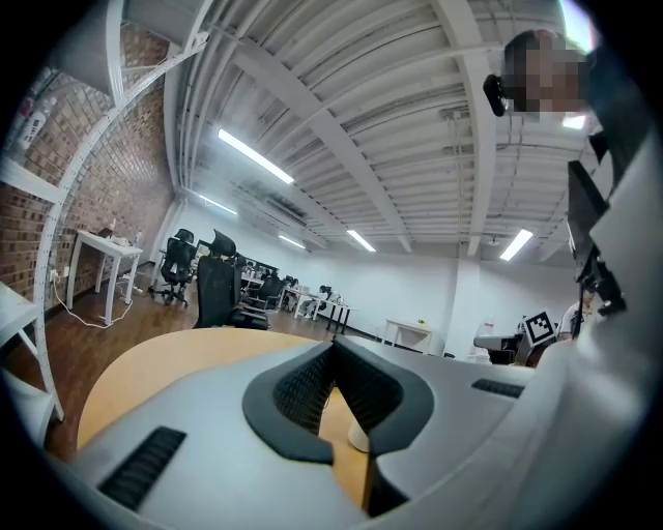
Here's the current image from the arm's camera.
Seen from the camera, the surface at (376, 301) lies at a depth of 426.5 cm.
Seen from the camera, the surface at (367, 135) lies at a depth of 158.9 cm.
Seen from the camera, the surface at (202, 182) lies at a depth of 308.6 cm.
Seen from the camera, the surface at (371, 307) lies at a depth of 429.5 cm.
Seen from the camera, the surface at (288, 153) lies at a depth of 216.6 cm.
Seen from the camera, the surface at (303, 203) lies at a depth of 321.6 cm.
